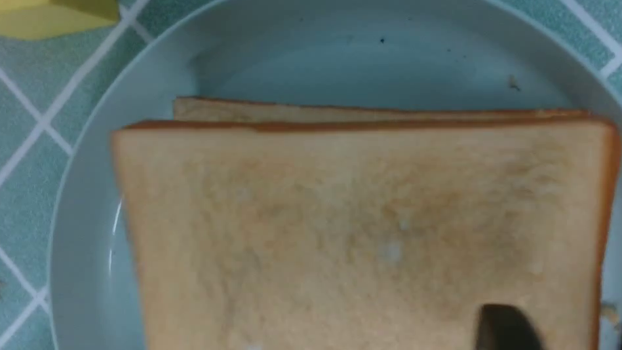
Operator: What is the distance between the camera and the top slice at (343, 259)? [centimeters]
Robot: around 14.1 centimetres
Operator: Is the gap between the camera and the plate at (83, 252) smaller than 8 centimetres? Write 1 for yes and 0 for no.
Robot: 0
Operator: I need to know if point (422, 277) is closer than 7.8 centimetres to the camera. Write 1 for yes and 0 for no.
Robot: 0
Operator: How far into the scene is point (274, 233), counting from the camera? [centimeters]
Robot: around 14.2 centimetres
